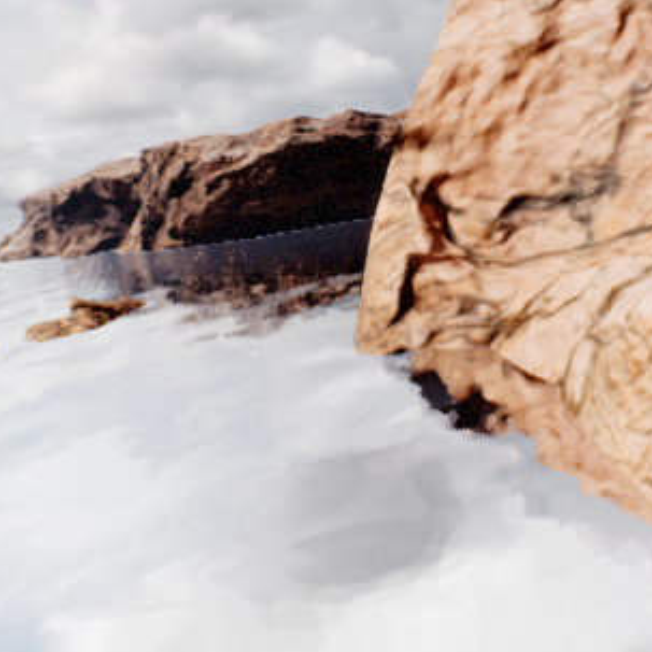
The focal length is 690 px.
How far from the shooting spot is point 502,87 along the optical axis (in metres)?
41.8

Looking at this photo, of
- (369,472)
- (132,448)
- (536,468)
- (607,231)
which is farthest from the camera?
(607,231)

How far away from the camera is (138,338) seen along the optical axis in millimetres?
49046

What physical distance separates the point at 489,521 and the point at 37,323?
4595 cm

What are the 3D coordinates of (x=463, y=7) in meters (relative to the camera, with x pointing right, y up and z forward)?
(9.66, 22.24, 44.67)

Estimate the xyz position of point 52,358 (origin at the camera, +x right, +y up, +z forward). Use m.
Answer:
(-18.38, -1.77, 47.98)

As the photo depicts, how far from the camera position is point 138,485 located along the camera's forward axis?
26.6 metres

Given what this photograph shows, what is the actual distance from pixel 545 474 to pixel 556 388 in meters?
6.48

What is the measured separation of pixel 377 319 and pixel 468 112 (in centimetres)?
1576

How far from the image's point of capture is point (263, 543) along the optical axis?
21.4m

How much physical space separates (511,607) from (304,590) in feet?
16.7

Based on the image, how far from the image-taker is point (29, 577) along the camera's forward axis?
22.0 m

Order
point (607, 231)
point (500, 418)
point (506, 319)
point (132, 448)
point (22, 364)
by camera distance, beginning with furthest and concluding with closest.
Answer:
point (22, 364) → point (607, 231) → point (506, 319) → point (132, 448) → point (500, 418)

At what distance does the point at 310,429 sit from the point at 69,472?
964 cm

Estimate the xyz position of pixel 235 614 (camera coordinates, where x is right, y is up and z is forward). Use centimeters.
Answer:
(-219, -677, 1862)

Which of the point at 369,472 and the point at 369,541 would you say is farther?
the point at 369,472

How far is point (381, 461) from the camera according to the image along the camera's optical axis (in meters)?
24.8

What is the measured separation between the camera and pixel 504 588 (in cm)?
1758

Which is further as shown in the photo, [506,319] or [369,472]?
[506,319]

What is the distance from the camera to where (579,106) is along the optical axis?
38.9m

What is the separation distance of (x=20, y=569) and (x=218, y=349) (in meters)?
20.8

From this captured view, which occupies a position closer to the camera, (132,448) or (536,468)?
(536,468)

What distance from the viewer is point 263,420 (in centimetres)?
3026
